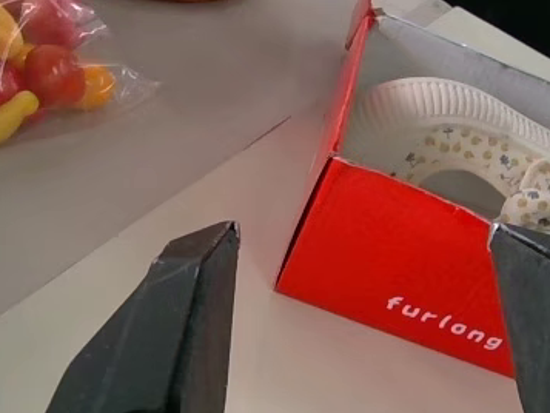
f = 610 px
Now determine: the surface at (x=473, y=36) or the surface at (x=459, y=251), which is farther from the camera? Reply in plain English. The surface at (x=473, y=36) is further away.
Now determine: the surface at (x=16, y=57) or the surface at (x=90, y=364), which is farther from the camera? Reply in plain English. The surface at (x=16, y=57) is further away.
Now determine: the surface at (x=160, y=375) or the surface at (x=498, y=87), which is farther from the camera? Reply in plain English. The surface at (x=498, y=87) is further away.
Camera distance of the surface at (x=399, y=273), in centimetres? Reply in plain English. That's 24.4 centimetres.
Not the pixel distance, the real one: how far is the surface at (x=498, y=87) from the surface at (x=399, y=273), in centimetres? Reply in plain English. About 16.5 centimetres, straight-line.
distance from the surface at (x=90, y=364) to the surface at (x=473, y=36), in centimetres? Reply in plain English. Roughly 57.2 centimetres in a straight line.
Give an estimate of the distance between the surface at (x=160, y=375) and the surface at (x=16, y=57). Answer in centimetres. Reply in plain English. That's roughly 25.3 centimetres.
